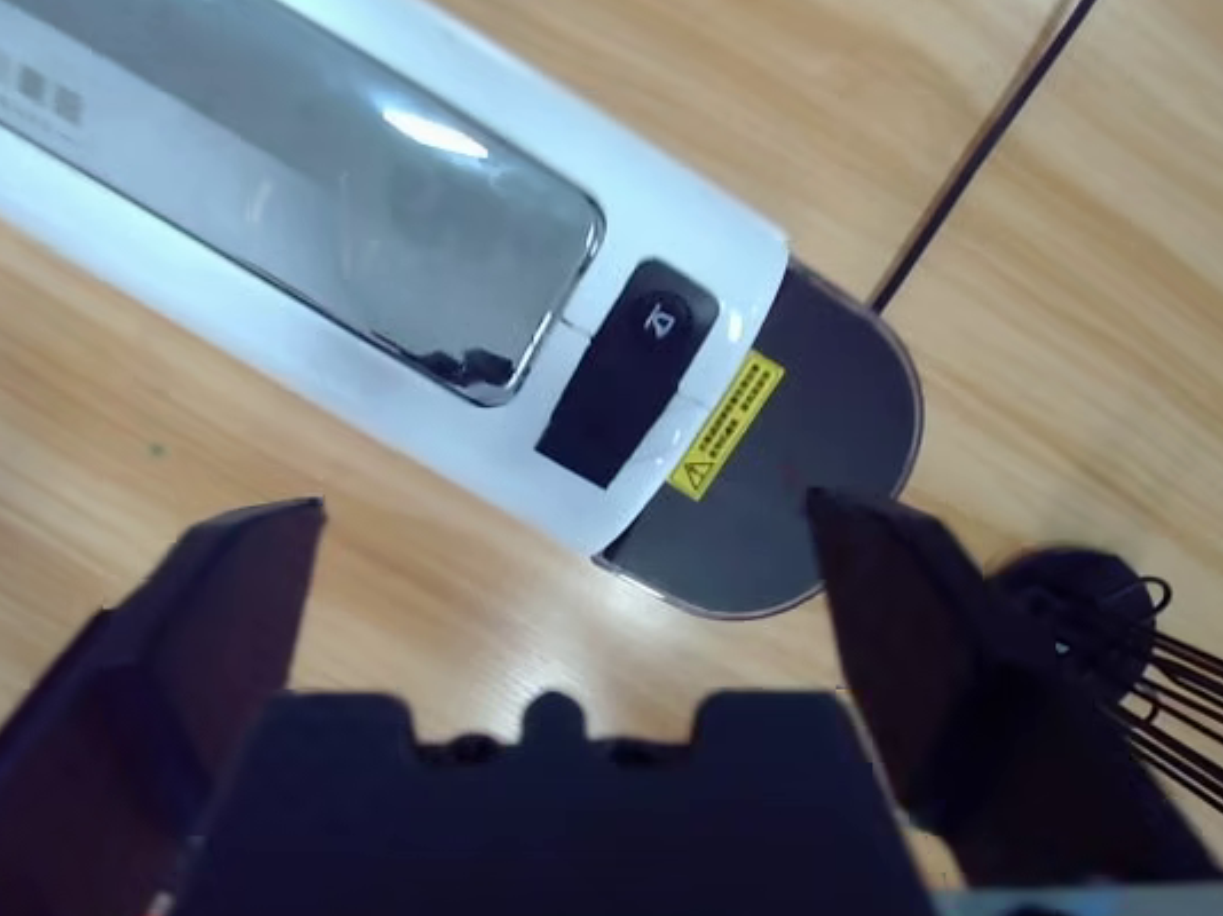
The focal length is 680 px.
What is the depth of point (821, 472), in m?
0.204
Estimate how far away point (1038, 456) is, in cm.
36.7
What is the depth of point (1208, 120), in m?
0.328
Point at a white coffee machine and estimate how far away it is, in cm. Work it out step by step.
Pixel: (271, 278)
Edges: (281, 380), (482, 39)
Span in pixels = √((482 − 281)² + (380 − 39)²) = 396 px
Real span ≈ 9.0 cm
Distance = focal length × real span / span in pixels = 680 × 9.0 / 396 = 15.5 cm
